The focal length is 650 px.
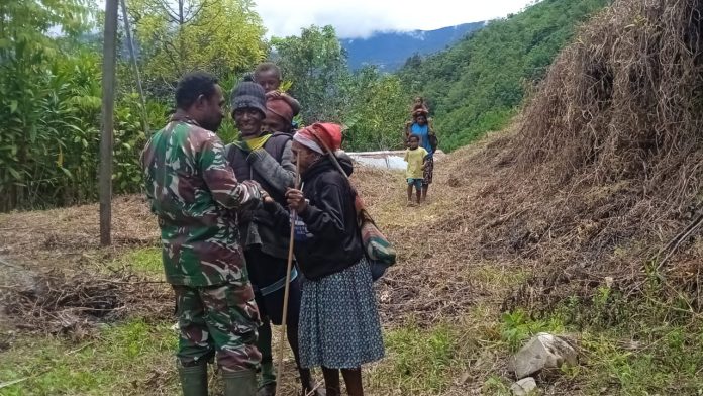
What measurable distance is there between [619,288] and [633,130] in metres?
2.41

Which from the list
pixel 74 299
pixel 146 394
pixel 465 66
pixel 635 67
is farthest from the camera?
pixel 465 66

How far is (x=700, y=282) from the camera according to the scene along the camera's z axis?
373 centimetres

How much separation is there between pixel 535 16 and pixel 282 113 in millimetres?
29048

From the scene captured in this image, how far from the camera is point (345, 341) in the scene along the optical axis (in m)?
2.97

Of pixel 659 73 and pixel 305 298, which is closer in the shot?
pixel 305 298

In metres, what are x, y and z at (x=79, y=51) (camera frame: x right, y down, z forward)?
(-4.62, -2.49, 11.10)

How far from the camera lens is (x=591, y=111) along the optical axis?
6789mm

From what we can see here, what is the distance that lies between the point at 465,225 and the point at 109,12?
4154mm

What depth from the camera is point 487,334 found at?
3.94 m

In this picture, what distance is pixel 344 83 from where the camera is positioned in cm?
2036

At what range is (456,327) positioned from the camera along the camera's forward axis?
4.23 m

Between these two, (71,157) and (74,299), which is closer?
(74,299)

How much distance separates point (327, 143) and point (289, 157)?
1.18ft

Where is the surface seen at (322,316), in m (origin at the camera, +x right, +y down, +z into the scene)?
(-0.13, 0.54, 3.00)

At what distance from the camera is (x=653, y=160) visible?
5617 mm

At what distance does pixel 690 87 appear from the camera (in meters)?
5.36

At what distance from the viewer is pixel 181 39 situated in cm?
1872

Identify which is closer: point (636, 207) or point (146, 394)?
point (146, 394)

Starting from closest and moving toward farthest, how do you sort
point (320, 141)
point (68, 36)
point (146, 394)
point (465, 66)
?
point (320, 141) < point (146, 394) < point (68, 36) < point (465, 66)

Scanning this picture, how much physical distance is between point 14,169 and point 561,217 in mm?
7614

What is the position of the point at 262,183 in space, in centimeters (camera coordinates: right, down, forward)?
(-45, -7, 331)

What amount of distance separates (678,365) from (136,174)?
385 inches
